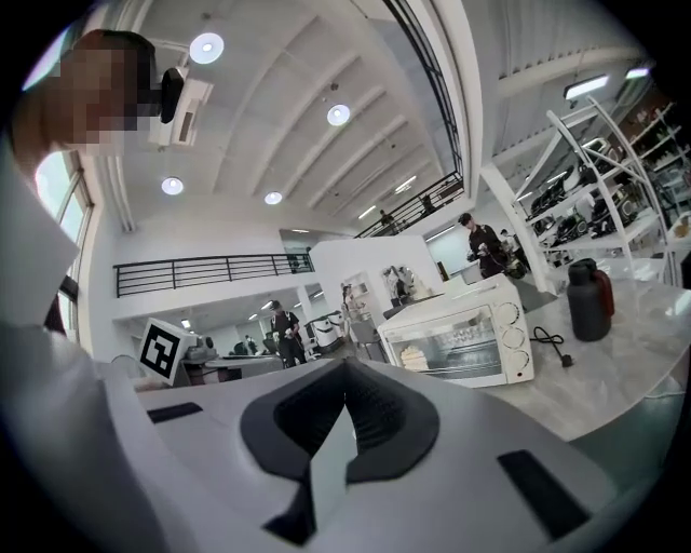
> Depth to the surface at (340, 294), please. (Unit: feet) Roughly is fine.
approximately 17 ft
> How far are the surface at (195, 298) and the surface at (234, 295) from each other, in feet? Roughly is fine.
approximately 3 ft
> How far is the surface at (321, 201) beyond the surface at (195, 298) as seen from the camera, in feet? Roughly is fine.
approximately 12 ft
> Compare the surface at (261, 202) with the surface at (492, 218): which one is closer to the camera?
the surface at (492, 218)
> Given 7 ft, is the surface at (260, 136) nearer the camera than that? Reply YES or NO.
NO
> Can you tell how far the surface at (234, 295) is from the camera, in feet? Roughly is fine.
approximately 13 ft
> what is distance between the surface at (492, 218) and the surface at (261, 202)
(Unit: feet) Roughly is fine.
approximately 27 ft
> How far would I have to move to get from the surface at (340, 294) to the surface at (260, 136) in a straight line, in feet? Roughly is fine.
approximately 18 ft
